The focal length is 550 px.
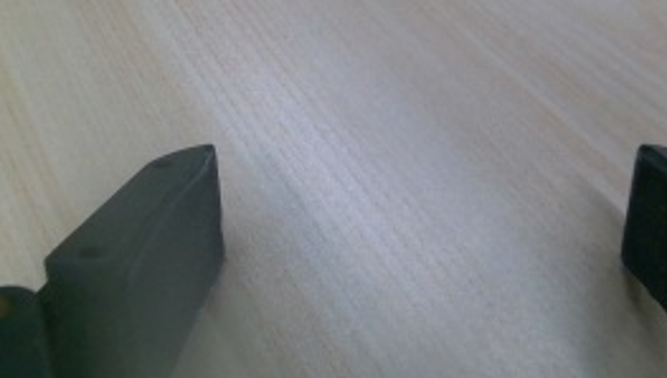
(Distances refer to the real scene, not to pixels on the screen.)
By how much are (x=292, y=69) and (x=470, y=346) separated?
0.229ft

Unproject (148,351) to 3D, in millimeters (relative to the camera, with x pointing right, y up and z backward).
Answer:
(-22, -19, -70)

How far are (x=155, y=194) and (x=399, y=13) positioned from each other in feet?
0.260

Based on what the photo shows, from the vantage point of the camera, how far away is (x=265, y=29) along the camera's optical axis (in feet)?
0.429

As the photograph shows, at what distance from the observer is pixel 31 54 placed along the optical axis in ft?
0.434

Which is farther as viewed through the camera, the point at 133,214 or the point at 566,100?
the point at 566,100

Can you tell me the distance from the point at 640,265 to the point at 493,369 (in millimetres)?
31

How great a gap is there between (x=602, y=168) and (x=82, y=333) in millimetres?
96

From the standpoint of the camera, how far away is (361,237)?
4.21 inches

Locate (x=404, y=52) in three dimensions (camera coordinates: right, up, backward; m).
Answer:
(0.016, 0.032, -0.125)

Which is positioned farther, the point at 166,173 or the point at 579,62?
the point at 579,62

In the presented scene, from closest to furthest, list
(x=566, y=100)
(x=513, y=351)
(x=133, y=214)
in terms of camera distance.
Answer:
(x=133, y=214) → (x=513, y=351) → (x=566, y=100)

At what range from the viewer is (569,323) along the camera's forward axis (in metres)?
0.097

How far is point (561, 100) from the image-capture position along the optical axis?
0.382 ft

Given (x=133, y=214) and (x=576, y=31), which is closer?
(x=133, y=214)

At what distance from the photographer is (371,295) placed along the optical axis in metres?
0.102

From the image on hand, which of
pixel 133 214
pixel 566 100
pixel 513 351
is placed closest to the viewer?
pixel 133 214

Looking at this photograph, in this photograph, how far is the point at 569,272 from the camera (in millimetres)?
101

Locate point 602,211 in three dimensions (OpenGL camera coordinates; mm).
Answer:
(53, -4, -105)

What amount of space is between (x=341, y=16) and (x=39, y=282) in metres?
0.084

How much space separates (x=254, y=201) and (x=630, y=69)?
88 mm

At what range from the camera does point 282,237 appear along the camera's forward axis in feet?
0.355

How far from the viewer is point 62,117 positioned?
0.407 feet
